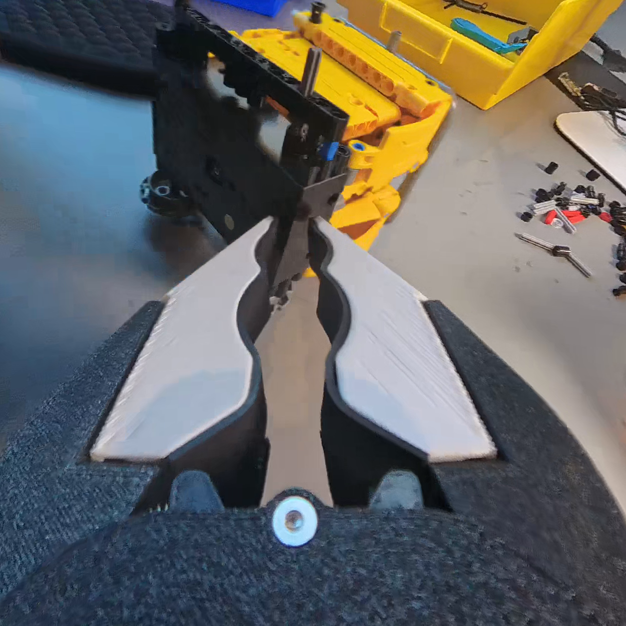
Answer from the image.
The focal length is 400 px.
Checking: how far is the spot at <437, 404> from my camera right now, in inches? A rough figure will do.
3 inches
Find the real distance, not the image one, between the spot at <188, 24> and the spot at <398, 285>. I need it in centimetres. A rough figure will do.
13 centimetres
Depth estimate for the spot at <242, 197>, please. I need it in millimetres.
156 millimetres
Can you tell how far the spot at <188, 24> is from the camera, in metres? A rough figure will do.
0.14 metres
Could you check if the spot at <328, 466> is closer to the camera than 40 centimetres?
Yep
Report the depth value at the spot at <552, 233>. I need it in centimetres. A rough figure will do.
30 centimetres
